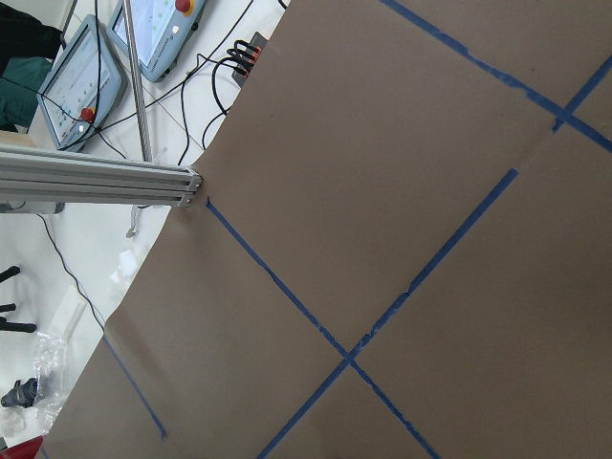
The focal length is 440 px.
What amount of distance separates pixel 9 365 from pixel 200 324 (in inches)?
39.17

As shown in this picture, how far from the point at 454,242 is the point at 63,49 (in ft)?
3.67

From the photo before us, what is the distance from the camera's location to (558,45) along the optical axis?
1.537 feet

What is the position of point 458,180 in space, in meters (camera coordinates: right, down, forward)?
(0.181, -0.057, 0.528)

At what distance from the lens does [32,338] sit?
128.9 cm

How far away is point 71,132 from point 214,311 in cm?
67.0

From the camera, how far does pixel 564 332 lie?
1.549 ft

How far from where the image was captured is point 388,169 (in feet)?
1.89

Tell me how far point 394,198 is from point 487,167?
117 mm

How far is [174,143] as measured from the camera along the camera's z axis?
3.070 ft

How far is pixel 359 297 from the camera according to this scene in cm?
60.2

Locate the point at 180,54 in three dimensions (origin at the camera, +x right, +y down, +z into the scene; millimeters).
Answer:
(-265, -364, 923)

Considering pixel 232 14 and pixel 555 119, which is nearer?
pixel 555 119

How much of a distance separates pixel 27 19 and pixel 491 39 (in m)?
1.59

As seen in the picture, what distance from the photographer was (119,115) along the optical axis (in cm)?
103.8

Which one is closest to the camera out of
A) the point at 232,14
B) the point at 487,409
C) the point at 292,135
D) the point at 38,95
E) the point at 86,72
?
the point at 487,409

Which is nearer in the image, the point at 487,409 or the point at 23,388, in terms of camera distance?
the point at 487,409

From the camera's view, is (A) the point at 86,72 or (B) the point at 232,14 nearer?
(B) the point at 232,14

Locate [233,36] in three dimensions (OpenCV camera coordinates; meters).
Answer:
(-0.138, -0.361, 0.834)

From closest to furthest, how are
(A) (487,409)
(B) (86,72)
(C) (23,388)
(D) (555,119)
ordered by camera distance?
(D) (555,119) → (A) (487,409) → (B) (86,72) → (C) (23,388)

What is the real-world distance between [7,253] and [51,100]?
530mm

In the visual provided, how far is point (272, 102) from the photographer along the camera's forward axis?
672 millimetres

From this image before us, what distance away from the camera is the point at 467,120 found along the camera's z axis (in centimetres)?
52.1
